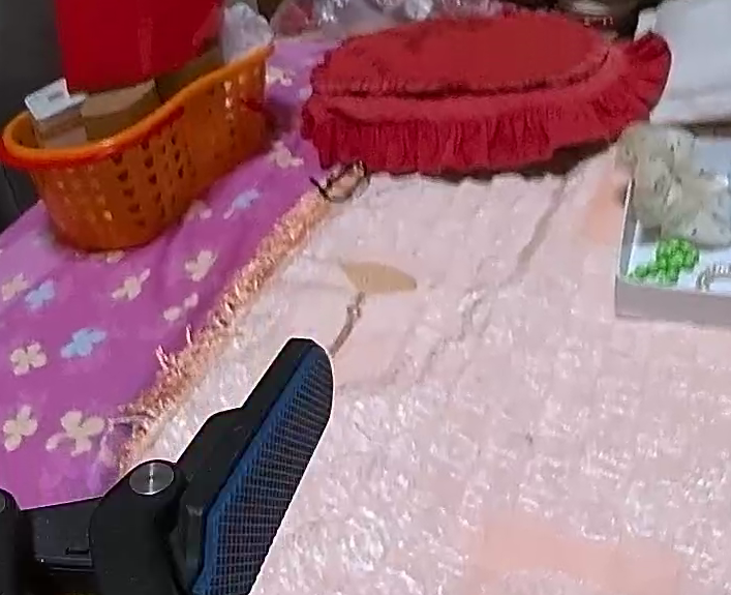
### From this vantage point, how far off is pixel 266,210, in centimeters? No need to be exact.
60 centimeters.

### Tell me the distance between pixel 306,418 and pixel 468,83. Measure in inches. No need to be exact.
20 inches.

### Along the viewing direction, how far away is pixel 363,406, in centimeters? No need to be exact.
39 centimeters.

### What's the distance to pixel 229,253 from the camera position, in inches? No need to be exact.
22 inches.

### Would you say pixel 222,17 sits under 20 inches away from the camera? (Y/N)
N.

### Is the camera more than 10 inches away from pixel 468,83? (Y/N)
Y.

